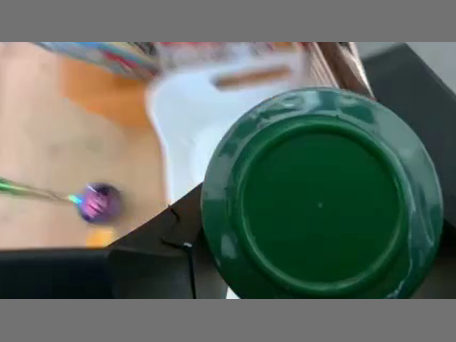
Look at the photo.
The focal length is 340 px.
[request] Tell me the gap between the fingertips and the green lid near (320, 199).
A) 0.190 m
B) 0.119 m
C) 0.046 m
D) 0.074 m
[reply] C
